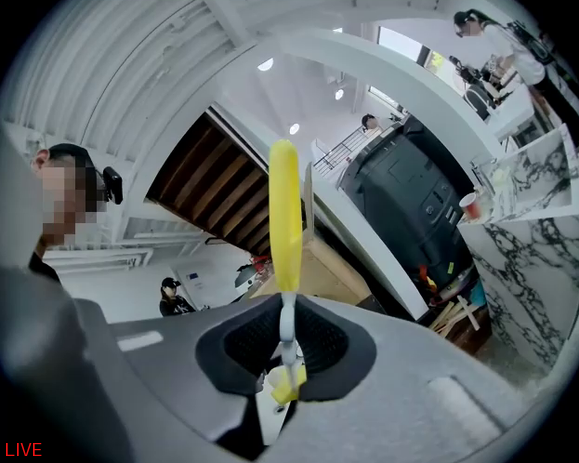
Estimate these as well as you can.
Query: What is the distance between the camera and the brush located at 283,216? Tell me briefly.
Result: Its depth is about 99 millimeters.
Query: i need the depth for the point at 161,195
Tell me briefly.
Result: About 1349 millimeters.
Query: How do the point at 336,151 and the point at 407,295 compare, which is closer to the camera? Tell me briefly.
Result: The point at 407,295 is nearer the lens.
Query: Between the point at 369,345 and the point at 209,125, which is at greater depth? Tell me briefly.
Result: That would be the point at 209,125.
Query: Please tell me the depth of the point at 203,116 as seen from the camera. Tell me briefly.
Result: That's 1062 millimeters.
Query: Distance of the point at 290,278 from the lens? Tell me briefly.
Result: I'd say 102 millimeters.
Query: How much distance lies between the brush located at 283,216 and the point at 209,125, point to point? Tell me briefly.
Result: Estimated: 1737 millimeters.
